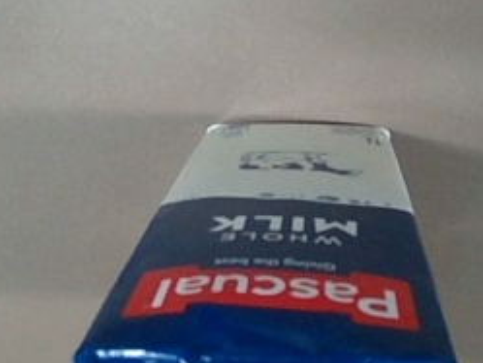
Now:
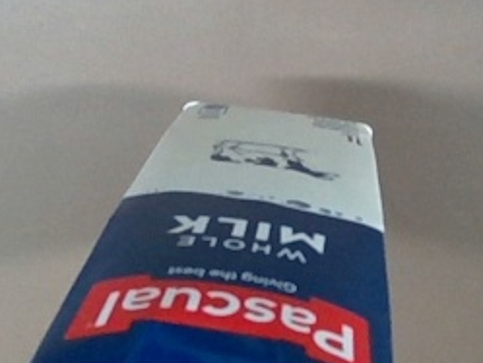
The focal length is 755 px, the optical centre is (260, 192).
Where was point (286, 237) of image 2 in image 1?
moved
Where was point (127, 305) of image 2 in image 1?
moved
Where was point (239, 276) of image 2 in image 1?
moved
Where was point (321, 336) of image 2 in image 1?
moved
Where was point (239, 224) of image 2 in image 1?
moved
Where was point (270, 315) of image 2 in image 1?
moved
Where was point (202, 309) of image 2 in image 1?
moved
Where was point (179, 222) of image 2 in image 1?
moved
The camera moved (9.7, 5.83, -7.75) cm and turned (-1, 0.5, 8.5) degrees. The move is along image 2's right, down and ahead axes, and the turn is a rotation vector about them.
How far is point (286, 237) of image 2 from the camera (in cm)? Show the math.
In image 1: it moved, so can't triangulate
Depth by eye ≈ 17.0 cm
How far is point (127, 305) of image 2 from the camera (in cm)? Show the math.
In image 1: it moved, so can't triangulate
Depth by eye ≈ 14.1 cm
